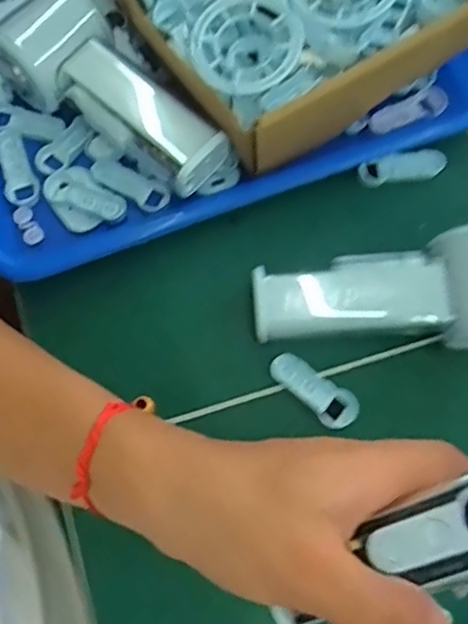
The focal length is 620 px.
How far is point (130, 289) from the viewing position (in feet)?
1.25

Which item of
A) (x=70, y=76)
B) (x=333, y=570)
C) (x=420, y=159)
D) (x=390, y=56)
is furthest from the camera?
(x=420, y=159)

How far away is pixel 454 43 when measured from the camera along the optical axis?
1.120ft

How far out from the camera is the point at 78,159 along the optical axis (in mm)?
366

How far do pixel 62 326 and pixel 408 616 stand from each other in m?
0.25

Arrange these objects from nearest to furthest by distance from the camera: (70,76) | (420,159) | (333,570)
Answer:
1. (333,570)
2. (70,76)
3. (420,159)

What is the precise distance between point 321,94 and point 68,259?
15.9 centimetres

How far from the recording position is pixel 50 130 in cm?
36.3

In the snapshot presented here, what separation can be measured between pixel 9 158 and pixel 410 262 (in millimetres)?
241

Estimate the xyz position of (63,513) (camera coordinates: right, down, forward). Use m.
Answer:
(-0.090, 0.104, 0.329)

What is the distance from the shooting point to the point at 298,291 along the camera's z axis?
1.082 feet

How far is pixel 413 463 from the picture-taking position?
0.776 feet

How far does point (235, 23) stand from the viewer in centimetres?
31.5

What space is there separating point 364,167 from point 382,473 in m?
0.21

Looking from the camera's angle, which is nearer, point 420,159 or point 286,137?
point 286,137

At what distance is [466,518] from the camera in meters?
0.21

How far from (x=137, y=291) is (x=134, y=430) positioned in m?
0.16

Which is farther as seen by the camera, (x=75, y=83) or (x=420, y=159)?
(x=420, y=159)

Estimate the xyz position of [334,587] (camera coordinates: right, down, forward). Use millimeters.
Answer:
(31, 85, 203)

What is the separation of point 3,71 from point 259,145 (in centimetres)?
16.9

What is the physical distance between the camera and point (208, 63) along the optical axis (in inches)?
12.33

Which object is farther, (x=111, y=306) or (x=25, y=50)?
(x=111, y=306)

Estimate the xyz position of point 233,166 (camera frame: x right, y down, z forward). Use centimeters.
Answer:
(-0.1, -8.7, 36.1)
